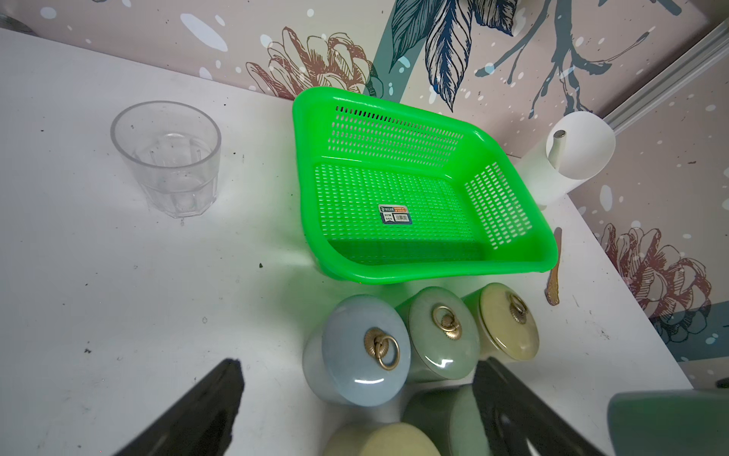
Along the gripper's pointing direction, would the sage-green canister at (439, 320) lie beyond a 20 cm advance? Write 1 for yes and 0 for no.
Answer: 0
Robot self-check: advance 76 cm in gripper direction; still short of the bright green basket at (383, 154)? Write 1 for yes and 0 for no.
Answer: 0
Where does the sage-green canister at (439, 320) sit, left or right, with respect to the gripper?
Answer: Right
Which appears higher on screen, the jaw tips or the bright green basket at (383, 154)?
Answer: The bright green basket at (383, 154)
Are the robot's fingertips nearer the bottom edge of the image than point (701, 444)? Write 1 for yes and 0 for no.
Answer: 0
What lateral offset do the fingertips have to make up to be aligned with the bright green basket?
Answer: 4.0 cm to the right
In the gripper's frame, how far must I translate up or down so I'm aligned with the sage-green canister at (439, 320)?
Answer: 9.4 cm down
